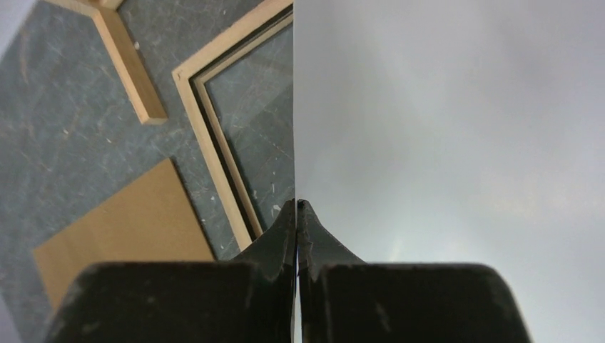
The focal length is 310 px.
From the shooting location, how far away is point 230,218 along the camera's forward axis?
0.266 meters

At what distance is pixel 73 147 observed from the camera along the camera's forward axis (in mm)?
375

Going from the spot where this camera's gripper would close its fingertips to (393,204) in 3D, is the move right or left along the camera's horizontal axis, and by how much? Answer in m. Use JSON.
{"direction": "right", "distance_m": 0.070}

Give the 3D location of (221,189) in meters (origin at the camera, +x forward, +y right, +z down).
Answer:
(0.267, -0.069, 0.014)

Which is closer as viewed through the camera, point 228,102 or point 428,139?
point 428,139

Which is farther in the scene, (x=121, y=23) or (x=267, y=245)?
(x=121, y=23)

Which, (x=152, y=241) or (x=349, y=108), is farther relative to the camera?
(x=152, y=241)

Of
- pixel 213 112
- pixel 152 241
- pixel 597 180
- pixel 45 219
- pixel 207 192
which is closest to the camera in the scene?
pixel 597 180

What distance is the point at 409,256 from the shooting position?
22.7 centimetres

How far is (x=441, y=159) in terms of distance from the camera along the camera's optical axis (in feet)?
0.702

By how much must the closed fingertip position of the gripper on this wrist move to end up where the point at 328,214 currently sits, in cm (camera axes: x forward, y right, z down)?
(9.5, 2.3, 1.7)

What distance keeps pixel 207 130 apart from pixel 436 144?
7.29 inches

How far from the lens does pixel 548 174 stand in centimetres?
19.2

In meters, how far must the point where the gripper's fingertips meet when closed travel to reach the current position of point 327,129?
0.105

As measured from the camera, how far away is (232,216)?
26.5 centimetres

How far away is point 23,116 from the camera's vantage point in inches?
16.12

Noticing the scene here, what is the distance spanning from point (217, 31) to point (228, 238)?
192mm

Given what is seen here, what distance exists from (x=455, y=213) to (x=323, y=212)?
0.095 m

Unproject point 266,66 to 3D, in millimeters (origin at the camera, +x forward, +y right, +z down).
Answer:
(261, -29, -90)

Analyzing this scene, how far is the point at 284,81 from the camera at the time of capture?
256 millimetres

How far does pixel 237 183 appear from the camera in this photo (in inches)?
10.74

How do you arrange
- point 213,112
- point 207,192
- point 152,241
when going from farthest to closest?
point 152,241
point 207,192
point 213,112

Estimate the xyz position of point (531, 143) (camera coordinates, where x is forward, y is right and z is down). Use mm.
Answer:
(194, 146, -19)

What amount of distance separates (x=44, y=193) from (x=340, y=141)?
1.367 ft

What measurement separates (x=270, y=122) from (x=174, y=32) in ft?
0.450

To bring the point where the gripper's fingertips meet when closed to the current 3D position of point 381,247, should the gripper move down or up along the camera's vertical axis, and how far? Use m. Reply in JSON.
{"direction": "down", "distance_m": 0.040}

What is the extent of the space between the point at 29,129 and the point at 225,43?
338mm
